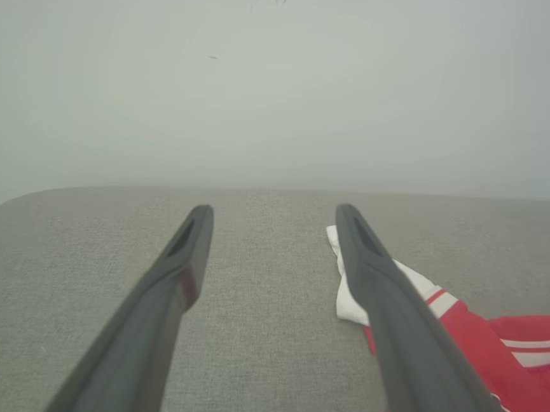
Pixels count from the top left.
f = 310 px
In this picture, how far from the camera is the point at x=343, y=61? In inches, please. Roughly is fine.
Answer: The camera is 20 in from the point at x=343, y=61.
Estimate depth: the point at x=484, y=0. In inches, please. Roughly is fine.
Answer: It's roughly 18 in from the lens.
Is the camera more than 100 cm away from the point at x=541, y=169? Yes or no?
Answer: No
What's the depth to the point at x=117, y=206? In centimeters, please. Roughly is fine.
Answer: Depth: 41 cm.
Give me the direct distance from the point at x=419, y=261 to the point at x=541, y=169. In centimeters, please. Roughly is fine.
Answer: That's roughly 54 cm.
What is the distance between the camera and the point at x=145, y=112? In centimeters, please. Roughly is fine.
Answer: About 55 cm.
